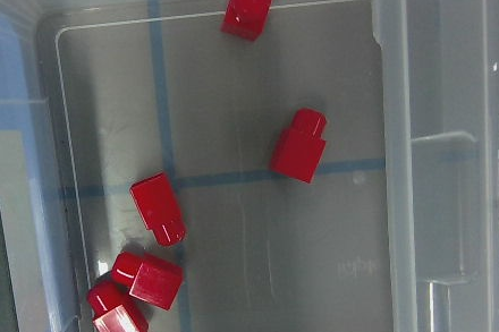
the red block at <299, 146> span across: 0.035 m.
the red block at <299, 146> overall length: 0.056 m.
the red block at <299, 146> distance from viewpoint: 0.417 m.
